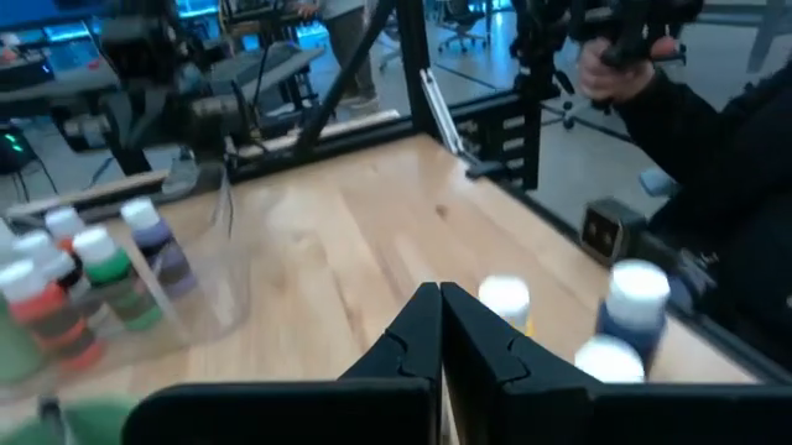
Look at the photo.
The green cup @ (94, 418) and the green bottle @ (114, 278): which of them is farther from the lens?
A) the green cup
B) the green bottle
B) the green bottle
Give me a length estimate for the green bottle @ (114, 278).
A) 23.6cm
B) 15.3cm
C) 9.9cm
C) 9.9cm
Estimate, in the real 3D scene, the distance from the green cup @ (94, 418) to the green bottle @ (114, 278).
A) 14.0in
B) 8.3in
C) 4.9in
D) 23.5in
B) 8.3in
